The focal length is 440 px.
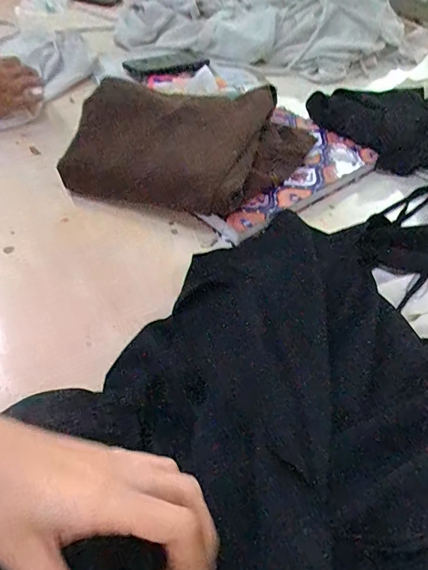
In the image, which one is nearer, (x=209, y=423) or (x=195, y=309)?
(x=209, y=423)

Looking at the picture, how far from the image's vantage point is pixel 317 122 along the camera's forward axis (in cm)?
69.5

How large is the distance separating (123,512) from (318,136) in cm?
60.1

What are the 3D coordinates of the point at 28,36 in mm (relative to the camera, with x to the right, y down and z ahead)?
(-317, -427, 754)

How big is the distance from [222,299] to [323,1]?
2.418 ft

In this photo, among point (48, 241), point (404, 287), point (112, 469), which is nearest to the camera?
point (112, 469)

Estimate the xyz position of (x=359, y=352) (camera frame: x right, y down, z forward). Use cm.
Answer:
(13.0, 6.1, 39.4)

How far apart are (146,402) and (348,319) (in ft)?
0.651

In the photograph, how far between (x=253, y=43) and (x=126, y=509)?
2.889 ft

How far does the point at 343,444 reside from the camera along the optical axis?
1.159ft

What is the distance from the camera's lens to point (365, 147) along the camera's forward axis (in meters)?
0.651

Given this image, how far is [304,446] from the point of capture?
13.85 inches

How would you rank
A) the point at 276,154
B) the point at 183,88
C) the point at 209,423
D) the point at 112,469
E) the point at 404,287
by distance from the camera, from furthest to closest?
the point at 183,88, the point at 276,154, the point at 404,287, the point at 209,423, the point at 112,469

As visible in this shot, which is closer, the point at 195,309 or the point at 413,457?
the point at 413,457

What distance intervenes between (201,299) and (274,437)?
0.142 meters

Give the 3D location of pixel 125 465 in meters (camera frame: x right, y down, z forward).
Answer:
(-0.044, 0.089, 0.217)

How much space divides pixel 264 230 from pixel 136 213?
159 millimetres

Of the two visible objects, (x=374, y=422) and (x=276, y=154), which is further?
(x=276, y=154)

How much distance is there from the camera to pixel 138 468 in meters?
0.218

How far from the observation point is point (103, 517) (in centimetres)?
19.0

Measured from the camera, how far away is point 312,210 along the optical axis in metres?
0.583

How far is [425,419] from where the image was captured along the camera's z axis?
0.373 metres

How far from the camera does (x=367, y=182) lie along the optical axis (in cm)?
62.6
